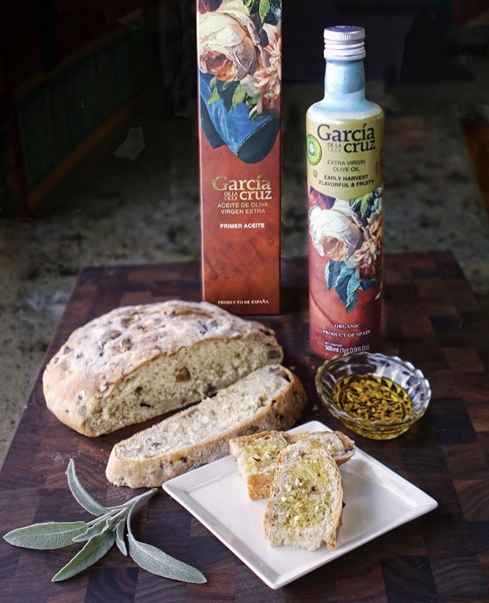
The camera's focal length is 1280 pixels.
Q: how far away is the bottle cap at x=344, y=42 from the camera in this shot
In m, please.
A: about 1.000 m
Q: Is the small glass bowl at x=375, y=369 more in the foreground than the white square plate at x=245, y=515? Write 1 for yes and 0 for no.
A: 0
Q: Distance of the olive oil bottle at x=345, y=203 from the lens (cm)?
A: about 105.9 cm
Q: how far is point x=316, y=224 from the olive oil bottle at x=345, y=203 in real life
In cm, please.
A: about 3.4 cm
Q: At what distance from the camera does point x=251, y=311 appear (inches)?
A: about 47.7 in
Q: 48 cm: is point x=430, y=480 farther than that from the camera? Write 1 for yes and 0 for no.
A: 1
